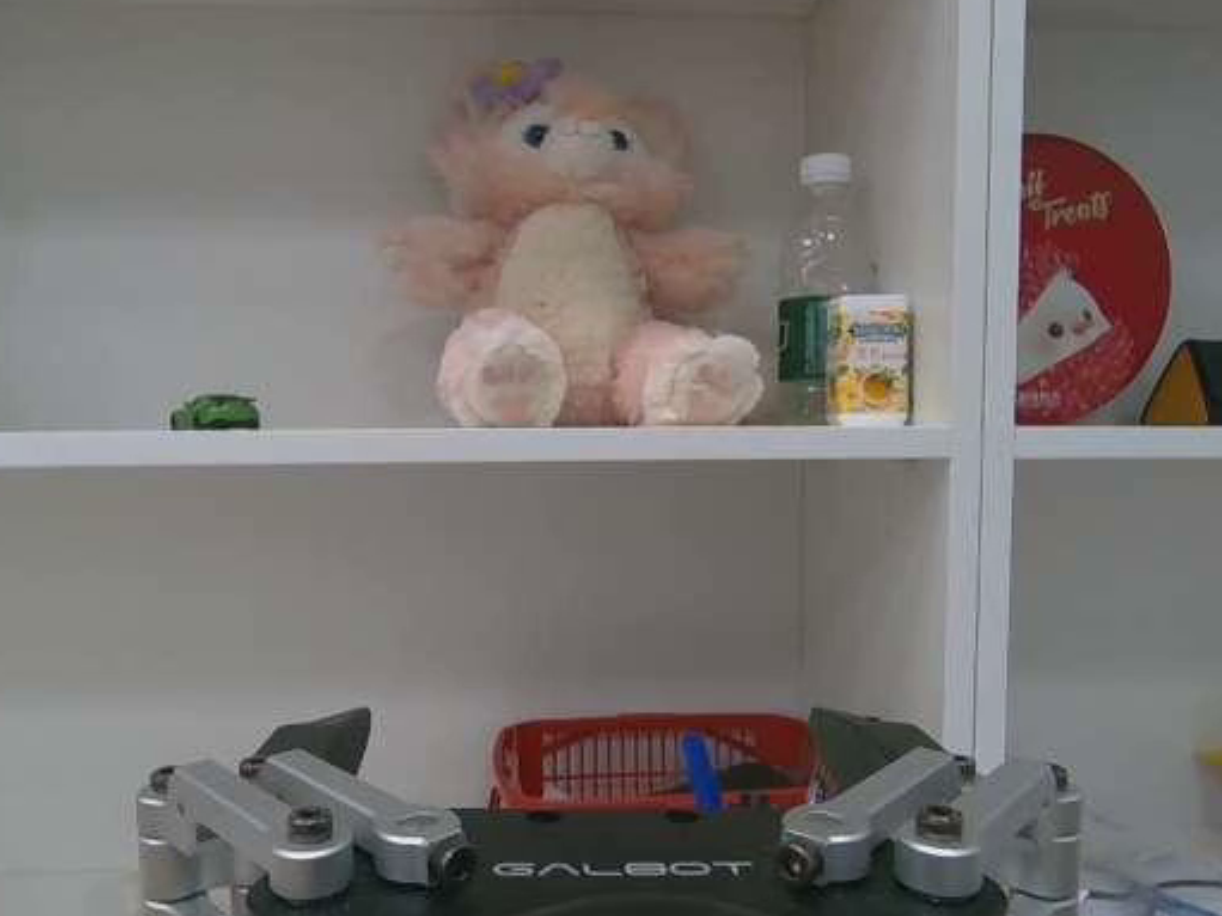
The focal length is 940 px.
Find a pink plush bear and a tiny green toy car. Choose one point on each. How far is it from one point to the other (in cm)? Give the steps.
Pink plush bear: pixel (565, 269), depth ~ 62.2 cm
Tiny green toy car: pixel (214, 412), depth ~ 58.5 cm
Gap across the image ~ 24.1 cm
Depth gap = 62.2 - 58.5 = 3.7 cm
Straight-line distance = sqrt(gap across the image**2 + depth gap**2) = sqrt(24.1**2 + 3.7**2) = 24.4 cm
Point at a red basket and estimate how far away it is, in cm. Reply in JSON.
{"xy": [584, 761], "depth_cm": 76.0}
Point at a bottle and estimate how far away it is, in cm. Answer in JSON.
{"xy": [823, 257], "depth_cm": 61.5}
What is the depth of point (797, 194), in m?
0.75
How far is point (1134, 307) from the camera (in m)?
0.70
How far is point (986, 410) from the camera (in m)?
0.53
